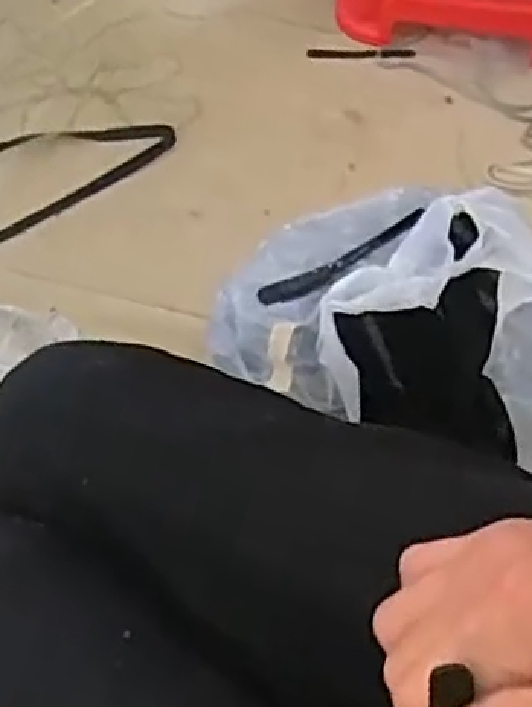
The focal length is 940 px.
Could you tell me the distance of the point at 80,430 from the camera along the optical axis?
41.0 centimetres

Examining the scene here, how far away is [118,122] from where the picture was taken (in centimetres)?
104.2

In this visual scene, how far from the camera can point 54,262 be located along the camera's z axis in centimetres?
94.9

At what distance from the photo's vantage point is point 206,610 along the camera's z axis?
1.242 feet

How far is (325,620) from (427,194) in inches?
16.37

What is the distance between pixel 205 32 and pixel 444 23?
0.946 feet

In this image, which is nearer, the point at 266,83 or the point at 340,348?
the point at 340,348

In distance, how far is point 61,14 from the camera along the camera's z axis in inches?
43.53

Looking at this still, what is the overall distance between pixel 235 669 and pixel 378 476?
9.6cm

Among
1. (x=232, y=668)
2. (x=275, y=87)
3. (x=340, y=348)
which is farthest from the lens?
(x=275, y=87)

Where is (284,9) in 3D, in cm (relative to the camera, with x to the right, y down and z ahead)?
(2.3, -43.0, 113.1)

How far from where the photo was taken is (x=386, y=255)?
0.718 m

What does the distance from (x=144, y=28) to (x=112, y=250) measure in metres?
0.333

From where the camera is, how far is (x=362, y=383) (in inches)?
26.17

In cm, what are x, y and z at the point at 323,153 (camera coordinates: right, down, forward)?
(6.5, -22.5, 103.0)

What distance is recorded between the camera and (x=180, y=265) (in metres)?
0.936

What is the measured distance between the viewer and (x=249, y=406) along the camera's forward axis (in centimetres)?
42.7

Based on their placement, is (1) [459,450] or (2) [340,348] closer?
(1) [459,450]

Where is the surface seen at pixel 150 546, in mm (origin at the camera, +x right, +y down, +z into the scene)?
(-46, 76, 386)

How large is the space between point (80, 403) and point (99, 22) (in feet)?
2.675

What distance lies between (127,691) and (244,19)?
3.038ft

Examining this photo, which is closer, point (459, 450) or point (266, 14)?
point (459, 450)

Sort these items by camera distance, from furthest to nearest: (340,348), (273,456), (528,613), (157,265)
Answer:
(157,265), (340,348), (273,456), (528,613)
